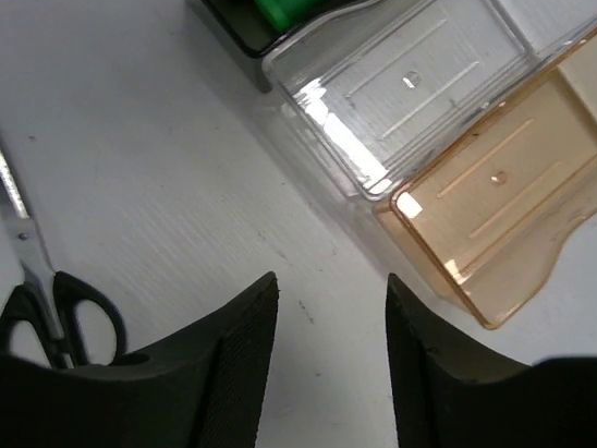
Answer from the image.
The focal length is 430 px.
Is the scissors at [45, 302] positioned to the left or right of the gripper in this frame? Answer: left
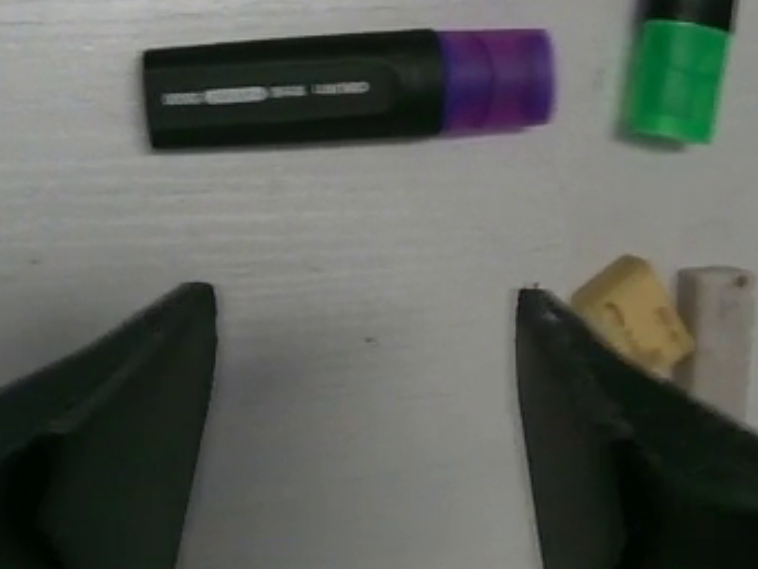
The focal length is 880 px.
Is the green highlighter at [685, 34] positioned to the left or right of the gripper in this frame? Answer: right
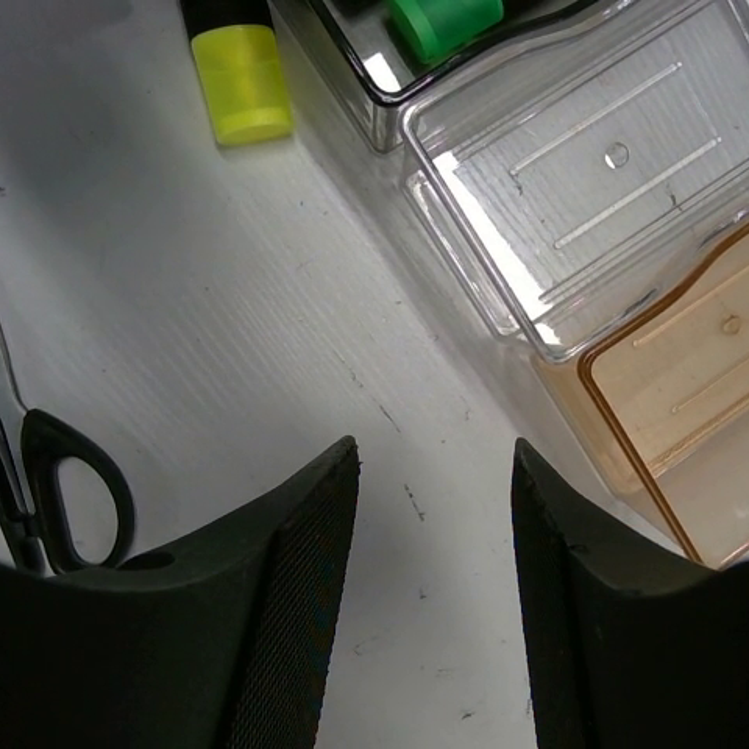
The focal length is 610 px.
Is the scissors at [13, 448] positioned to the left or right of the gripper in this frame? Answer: left
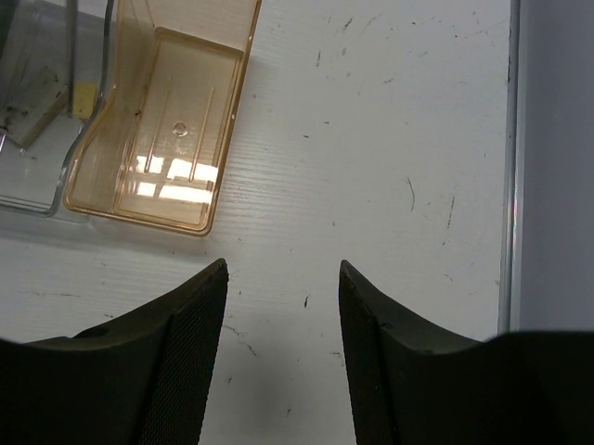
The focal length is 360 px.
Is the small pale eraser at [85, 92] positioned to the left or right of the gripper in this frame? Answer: left
